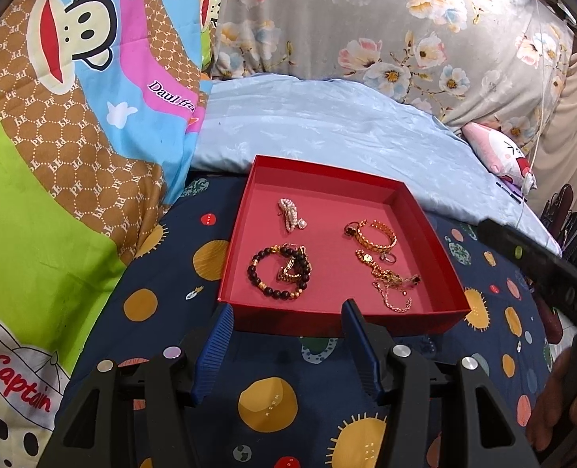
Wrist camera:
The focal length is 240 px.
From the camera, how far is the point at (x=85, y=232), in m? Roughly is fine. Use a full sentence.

From the lens, the point at (x=85, y=232) is about 0.18 metres away.

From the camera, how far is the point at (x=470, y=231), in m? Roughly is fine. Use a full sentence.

From the lens, the point at (x=470, y=231) is about 0.40 metres away.

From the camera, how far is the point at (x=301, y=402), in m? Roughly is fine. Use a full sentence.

From the lens, the point at (x=301, y=402) is about 0.16 metres away.

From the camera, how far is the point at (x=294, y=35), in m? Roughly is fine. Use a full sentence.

From the lens, the point at (x=294, y=35) is about 0.77 metres away.

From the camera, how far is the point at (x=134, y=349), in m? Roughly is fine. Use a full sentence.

From the lens, the point at (x=134, y=349) is about 0.16 metres away.

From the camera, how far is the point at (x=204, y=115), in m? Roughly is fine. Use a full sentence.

From the lens, the point at (x=204, y=115) is about 0.43 metres away.

